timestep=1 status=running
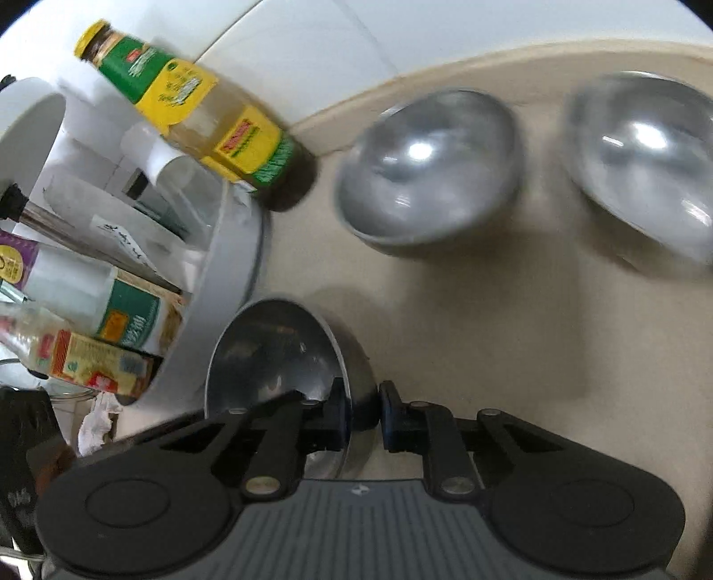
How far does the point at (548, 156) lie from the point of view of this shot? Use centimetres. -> The point at (548, 156) sits about 17.2cm away.
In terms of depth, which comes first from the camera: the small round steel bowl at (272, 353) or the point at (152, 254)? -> The closer one is the small round steel bowl at (272, 353).
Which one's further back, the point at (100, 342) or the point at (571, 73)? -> The point at (100, 342), by depth.
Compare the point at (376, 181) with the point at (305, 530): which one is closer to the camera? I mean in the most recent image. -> The point at (305, 530) is nearer the lens.
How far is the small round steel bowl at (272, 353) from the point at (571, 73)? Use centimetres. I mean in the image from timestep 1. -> My estimate is 28.3cm.
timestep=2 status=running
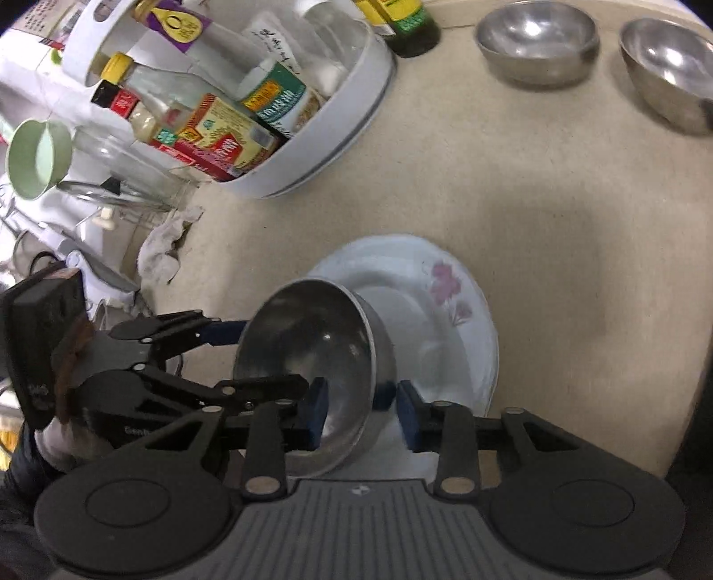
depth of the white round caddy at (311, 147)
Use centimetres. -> About 30.9cm from the camera.
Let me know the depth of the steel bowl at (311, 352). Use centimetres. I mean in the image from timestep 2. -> The camera is 19.3cm from the steel bowl at (311, 352).
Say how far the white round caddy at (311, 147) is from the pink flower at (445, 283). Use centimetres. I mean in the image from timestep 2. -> It comes to 21.7cm.
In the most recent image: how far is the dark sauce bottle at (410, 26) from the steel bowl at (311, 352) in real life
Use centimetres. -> That's roughly 37.0cm.
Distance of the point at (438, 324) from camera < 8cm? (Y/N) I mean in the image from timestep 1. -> N
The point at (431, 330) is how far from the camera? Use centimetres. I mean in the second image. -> I'd say 18.2cm.
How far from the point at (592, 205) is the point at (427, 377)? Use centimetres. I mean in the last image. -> My estimate is 15.7cm.
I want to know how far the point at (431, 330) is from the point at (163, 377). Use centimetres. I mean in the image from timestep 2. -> Around 14.8cm.
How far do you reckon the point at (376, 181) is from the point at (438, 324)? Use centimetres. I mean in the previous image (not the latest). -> Approximately 9.1cm.
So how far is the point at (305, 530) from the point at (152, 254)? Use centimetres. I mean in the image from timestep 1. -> About 29.5cm.
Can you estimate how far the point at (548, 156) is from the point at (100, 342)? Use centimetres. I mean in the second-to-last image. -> They're about 37.4cm apart.
